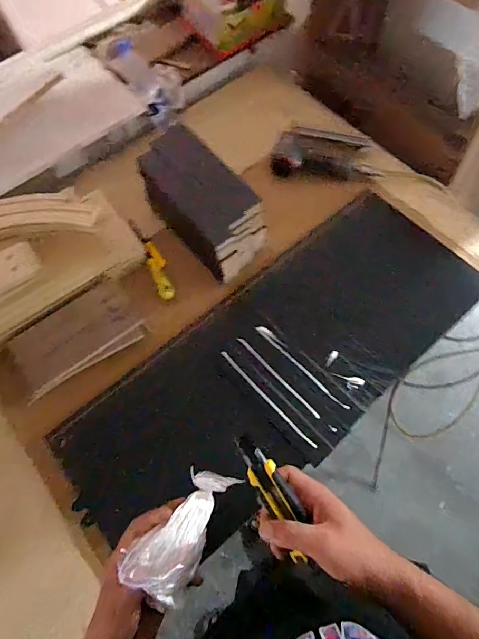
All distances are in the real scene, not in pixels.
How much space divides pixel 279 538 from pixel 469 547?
1.46 metres

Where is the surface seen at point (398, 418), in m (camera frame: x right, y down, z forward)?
(0.609, 0.380, 1.582)

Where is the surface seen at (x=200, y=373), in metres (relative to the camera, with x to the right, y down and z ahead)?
(-0.079, 0.107, 0.826)

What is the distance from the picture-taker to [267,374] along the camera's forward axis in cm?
82.1

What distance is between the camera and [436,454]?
4.973ft

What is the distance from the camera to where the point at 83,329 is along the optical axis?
86.5 cm

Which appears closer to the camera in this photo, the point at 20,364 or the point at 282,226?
the point at 20,364

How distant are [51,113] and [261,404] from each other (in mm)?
903

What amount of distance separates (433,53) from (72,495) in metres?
1.37

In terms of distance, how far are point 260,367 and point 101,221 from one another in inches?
17.21

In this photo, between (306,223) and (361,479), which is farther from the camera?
(361,479)

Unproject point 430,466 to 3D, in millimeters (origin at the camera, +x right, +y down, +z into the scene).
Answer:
(707, 543, 1522)

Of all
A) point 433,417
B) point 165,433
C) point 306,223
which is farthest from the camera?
point 433,417

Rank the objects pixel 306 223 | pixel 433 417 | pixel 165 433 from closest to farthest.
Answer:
pixel 165 433, pixel 306 223, pixel 433 417

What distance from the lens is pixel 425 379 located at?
5.103ft

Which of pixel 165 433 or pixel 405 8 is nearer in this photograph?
pixel 165 433

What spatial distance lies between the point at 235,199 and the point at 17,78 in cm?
83.5

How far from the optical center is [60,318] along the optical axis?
864mm

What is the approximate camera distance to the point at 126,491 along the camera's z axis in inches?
29.72

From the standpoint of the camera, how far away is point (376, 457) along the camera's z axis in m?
1.59

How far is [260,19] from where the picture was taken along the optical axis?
1128 millimetres

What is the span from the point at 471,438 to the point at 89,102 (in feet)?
5.51

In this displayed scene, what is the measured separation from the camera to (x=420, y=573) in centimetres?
38.7
